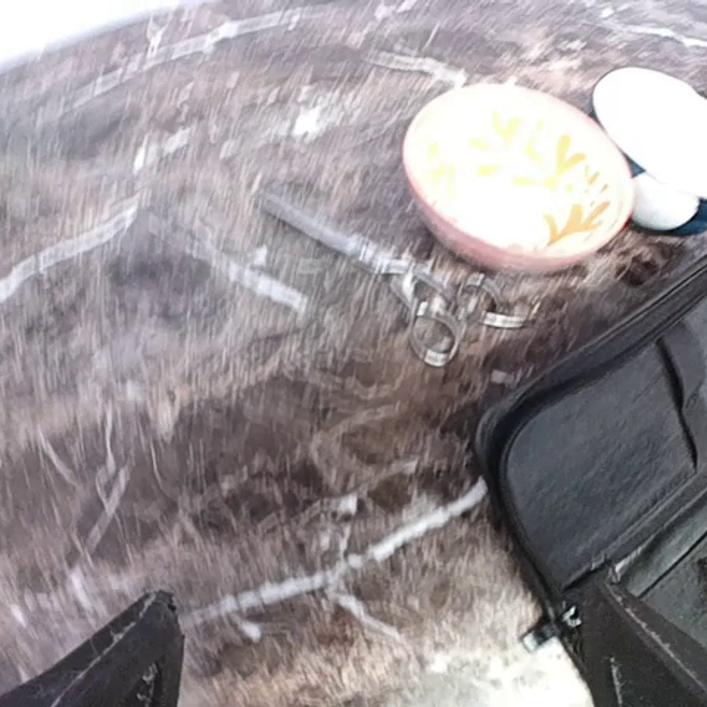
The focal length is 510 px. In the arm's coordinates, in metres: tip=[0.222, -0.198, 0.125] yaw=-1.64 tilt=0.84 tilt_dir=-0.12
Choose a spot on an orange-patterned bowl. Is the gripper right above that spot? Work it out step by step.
Orange-patterned bowl: pixel (519, 171)
Spot straight below the gripper: (366, 595)
Offset right in the image ≈ 0.089 m
Offset up in the image ≈ 0.221 m
Image right, in the arm's axes = (cos(yaw), sin(yaw)) = (cos(-1.64), sin(-1.64)) = (-0.069, -0.998)
Image up, in the arm's axes = (-sin(yaw), cos(yaw)) = (0.998, -0.069)
Move = offset right × image right + offset up × image up = 0.089 × (-0.069, -0.998) + 0.221 × (0.998, -0.069) = (0.214, -0.104) m
New position = tip + move = (0.222, -0.198) + (0.214, -0.104) = (0.436, -0.302) m
Length of the move = √(0.214² + (-0.104)²) = 0.238 m
Lined up (within 0.02 m)? 0.238 ≥ 0.02, so no
